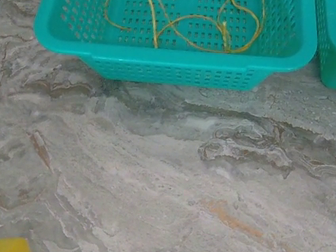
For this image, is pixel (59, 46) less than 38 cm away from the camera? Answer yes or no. Yes
